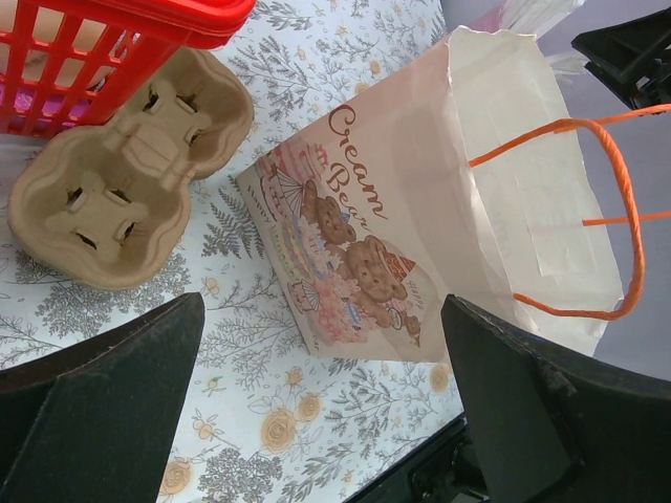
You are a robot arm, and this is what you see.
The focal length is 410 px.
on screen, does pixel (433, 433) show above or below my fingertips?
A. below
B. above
A. below
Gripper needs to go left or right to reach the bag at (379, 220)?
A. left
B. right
B. right
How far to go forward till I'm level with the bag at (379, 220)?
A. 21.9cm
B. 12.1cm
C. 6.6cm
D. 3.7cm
B. 12.1cm
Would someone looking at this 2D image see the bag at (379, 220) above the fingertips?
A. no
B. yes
B. yes
